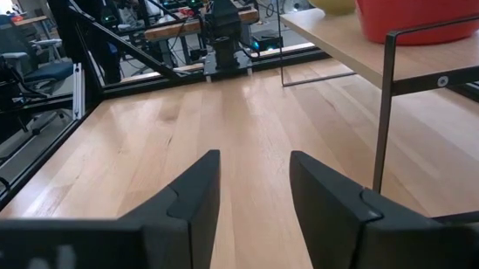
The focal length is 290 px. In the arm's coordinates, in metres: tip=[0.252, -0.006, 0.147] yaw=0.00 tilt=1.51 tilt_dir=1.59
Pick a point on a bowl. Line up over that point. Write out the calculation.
Bowl: pixel (396, 11)
Spot straight below the gripper: below the image
Gap right in the image ≈ 0.135 m
Gap up in the image ≈ 0.160 m
Image right, in the arm's axes = (cos(yaw), sin(yaw)) = (cos(0.00), sin(0.00)) = (1.000, 0.000)
Image up, in the arm's axes = (-sin(yaw), cos(yaw)) = (0.000, 1.000)
Move = gap right × image right + gap up × image up = 0.135 × (1.000, 0.000) + 0.160 × (0.000, 1.000) = (0.135, 0.160) m
New position = tip + move = (0.252, -0.006) + (0.135, 0.160) = (0.387, 0.154) m
Distance to move = √(0.135² + 0.160²) = 0.209 m
Lined up before moving (within 0.02 m)? 0.209 ≥ 0.02, so no
